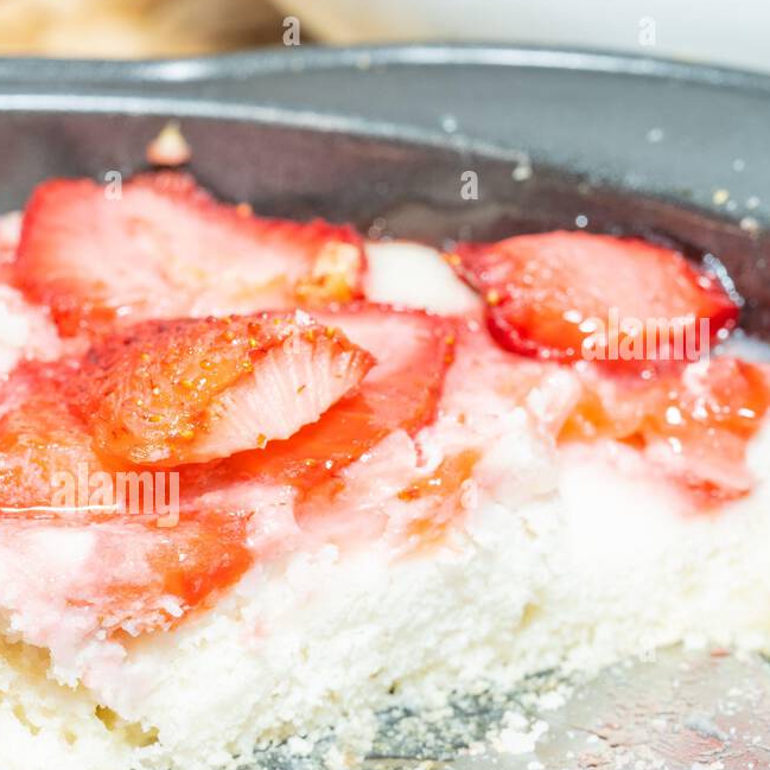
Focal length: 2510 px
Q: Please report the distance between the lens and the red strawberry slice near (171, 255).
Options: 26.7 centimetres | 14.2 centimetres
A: 26.7 centimetres
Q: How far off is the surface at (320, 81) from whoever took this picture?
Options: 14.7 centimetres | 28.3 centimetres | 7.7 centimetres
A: 28.3 centimetres
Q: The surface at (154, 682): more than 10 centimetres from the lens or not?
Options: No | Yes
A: Yes
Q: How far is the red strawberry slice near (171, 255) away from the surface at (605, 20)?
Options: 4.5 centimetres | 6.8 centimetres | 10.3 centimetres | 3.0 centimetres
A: 6.8 centimetres
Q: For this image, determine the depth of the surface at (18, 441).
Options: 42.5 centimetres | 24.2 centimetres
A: 24.2 centimetres
